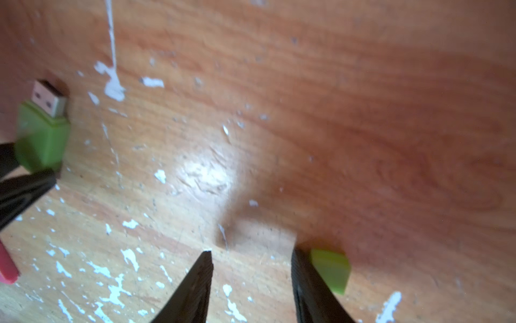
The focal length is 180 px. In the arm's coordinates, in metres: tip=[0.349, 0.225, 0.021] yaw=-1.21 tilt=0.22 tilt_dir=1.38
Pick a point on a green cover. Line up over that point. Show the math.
Green cover: at (331, 269)
Going straight down, the gripper lands at: (255, 252)
Gap right in the image ≈ 0.037 m
Gap up in the image ≈ 0.003 m
Image right, in the arm's axes = (cos(yaw), sin(yaw)) = (cos(-1.21), sin(-1.21)) = (0.353, -0.936)
Image up, in the arm's axes = (-sin(yaw), cos(yaw)) = (0.936, 0.353)
Move = gap right × image right + gap up × image up = 0.037 × (0.353, -0.936) + 0.003 × (0.936, 0.353) = (0.016, -0.034) m
Goal = tip + move = (0.349, 0.225) + (0.016, -0.034) = (0.365, 0.191) m
Length of the move = √(0.016² + (-0.034)²) = 0.038 m
Already lined up (within 0.02 m)? 0.038 ≥ 0.02, so no
